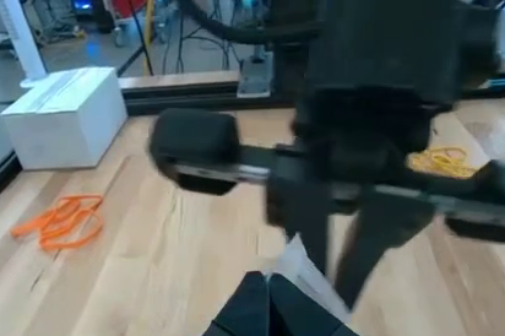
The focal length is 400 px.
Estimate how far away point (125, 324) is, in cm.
31.5
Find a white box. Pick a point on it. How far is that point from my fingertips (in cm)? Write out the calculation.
Where the fingertips would meet: at (266, 294), depth: about 11.0 cm
White box: at (64, 120), depth: about 47.1 cm
Forward = object depth - fingertip depth = 47.1 - 11.0 = 36.1 cm
Right of the fingertips: about -20.7 cm
Down from the fingertips: about -14.3 cm
Straight-line distance = sqrt(forward^2 + right^2 + down^2) = sqrt(36.1^2 + (-20.7)^2 + (-14.3)^2) = 44.0 cm
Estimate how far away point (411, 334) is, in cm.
28.3
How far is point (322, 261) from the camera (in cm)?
17.5
